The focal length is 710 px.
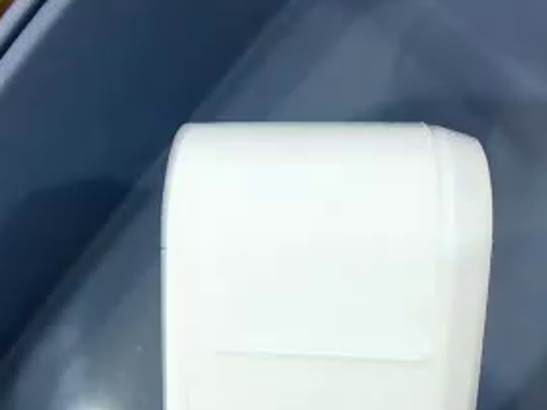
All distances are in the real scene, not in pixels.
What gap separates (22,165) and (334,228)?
9.7 cm

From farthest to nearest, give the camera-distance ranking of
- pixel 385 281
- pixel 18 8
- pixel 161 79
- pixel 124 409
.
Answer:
pixel 124 409
pixel 161 79
pixel 18 8
pixel 385 281

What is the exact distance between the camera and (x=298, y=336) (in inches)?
3.69

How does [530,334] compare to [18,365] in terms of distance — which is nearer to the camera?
[530,334]

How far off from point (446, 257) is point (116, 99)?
0.111m

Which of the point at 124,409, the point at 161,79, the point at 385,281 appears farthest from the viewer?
the point at 124,409

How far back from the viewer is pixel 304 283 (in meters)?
0.093

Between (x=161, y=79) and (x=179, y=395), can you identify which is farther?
(x=161, y=79)

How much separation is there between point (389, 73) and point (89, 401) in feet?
0.454

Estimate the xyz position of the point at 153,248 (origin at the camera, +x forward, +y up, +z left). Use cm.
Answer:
(21.6, -1.3, 3.7)

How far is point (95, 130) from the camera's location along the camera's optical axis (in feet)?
0.584

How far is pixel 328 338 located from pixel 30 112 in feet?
0.304

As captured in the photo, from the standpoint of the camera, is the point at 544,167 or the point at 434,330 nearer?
the point at 434,330

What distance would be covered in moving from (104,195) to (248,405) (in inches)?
4.90

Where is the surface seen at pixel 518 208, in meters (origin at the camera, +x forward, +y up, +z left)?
(0.202, 0.000, -0.072)

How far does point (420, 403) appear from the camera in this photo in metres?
0.093

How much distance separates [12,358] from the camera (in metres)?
0.219

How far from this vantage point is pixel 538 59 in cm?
20.5

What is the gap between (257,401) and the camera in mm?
95

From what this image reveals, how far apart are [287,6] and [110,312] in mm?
110

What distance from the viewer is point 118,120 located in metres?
0.184

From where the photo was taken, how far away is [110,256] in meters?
0.218

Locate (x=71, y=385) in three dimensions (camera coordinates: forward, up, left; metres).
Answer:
(0.216, -0.057, 0.065)
